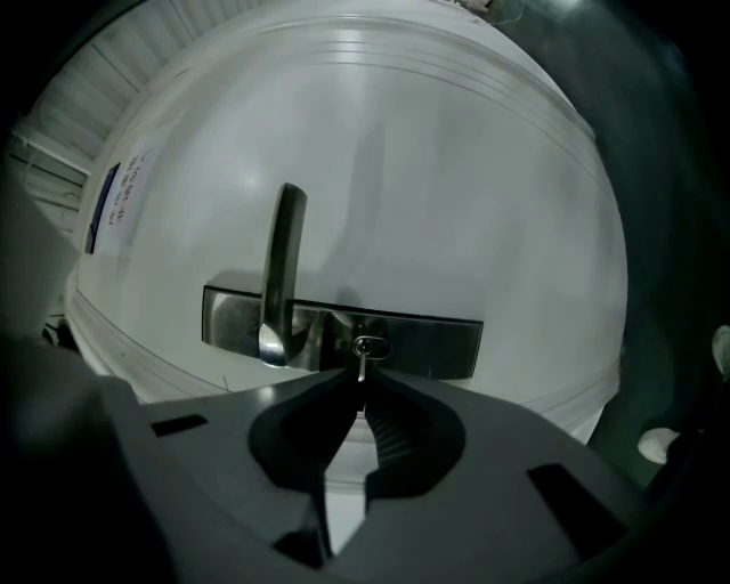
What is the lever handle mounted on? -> The lever handle is mounted on a shiny metal plate fixed to a white door-like panel.
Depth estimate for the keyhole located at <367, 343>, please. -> 0.160 m.
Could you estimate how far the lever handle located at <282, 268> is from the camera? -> 0.105 m or so.
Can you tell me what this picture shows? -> A dark gripper holds a small metal key at the lock of a white door-like panel fitted with a metal plate and a lever handle.
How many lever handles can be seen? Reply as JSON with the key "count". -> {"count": 1}
